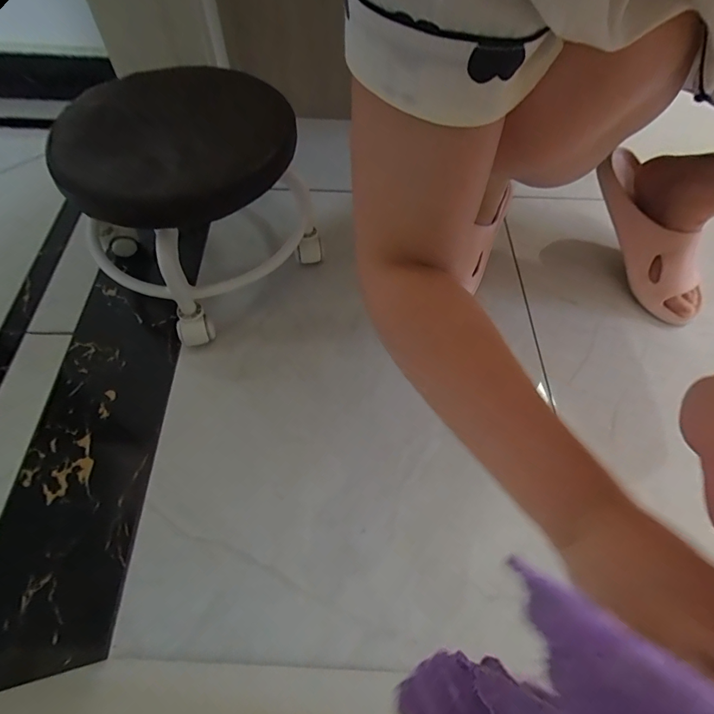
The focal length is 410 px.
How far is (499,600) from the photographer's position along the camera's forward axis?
1.301 ft

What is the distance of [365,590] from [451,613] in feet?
0.283

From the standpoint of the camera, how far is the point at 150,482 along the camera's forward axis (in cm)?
44.5

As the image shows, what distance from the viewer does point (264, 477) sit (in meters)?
0.461

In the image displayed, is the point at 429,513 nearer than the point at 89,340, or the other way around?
the point at 429,513

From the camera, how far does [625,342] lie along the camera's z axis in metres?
0.563

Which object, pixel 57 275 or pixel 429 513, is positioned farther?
pixel 57 275

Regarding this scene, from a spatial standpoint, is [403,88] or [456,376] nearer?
[403,88]

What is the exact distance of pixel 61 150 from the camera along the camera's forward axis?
0.443m

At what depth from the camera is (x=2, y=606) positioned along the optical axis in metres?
0.384

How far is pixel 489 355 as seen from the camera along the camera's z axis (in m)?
0.277

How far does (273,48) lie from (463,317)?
682 millimetres

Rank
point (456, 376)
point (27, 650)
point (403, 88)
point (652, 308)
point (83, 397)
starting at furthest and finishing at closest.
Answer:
1. point (652, 308)
2. point (83, 397)
3. point (27, 650)
4. point (456, 376)
5. point (403, 88)

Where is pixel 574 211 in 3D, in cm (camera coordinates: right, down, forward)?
(36.2, -24.1, 68.2)

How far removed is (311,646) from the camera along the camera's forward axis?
1.265ft

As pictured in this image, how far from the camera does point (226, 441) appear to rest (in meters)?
0.479

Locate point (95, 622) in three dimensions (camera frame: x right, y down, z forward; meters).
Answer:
(-0.250, 0.253, 0.391)

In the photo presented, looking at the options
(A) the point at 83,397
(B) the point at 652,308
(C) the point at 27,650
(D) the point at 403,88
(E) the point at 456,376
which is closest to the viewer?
(D) the point at 403,88

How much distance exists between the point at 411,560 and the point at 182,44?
2.624ft

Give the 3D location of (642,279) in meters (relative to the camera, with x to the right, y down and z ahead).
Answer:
(0.408, -0.111, 0.586)

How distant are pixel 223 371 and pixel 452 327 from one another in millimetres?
337

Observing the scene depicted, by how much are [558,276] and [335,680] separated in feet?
1.942

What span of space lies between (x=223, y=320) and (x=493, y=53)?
45.7cm
